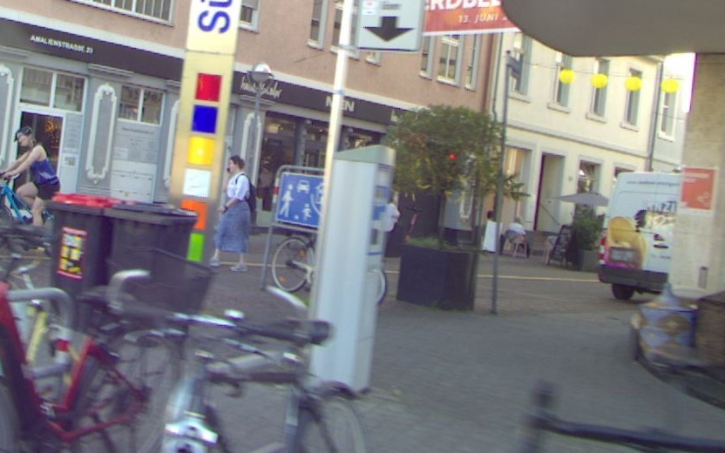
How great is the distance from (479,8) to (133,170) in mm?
8159

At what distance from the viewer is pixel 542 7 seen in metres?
10.0

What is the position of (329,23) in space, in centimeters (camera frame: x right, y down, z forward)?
(-89, -512, 2247)

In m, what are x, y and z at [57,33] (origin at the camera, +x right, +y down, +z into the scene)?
(-6.15, -3.74, 16.43)

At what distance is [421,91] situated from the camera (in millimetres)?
25590

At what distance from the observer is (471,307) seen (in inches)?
481

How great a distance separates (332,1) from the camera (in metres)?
22.5

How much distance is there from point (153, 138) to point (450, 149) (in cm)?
932

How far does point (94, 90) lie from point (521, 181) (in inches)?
673

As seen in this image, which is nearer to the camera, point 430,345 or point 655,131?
point 430,345

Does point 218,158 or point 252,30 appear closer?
point 218,158

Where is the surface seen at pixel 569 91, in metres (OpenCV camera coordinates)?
(7.09, -4.60, 31.79)

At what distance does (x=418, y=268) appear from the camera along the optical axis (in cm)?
1205

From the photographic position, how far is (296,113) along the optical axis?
2193cm

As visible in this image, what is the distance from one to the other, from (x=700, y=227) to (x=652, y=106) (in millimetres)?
26177

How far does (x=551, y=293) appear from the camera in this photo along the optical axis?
17.3 metres

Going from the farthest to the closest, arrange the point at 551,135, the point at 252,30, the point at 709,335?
the point at 551,135 → the point at 252,30 → the point at 709,335

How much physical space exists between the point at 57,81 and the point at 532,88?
58.2ft

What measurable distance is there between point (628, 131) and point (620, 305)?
20.0 metres

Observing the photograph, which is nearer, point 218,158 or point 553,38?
point 218,158

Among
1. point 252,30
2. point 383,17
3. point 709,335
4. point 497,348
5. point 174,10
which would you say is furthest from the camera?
point 252,30

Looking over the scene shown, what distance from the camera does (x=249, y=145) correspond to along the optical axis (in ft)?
68.2

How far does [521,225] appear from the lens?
92.6 ft
